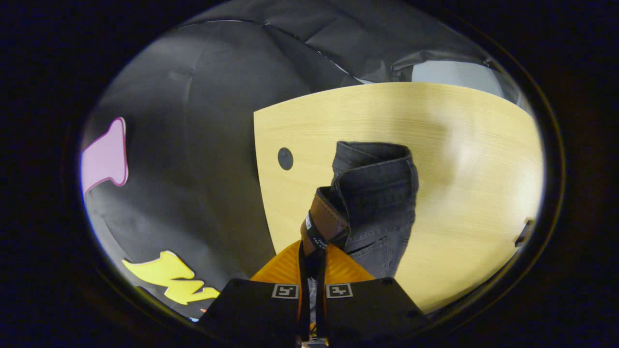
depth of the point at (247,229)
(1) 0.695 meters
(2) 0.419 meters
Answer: (2)
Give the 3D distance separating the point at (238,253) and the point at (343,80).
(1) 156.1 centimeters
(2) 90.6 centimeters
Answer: (2)
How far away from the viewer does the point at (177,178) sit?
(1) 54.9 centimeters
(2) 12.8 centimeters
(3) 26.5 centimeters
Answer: (3)
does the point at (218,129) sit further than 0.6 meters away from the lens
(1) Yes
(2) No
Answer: (2)
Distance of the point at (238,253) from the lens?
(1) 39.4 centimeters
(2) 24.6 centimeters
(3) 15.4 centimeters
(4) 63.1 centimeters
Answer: (1)
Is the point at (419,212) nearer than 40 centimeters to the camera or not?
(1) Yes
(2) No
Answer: (1)
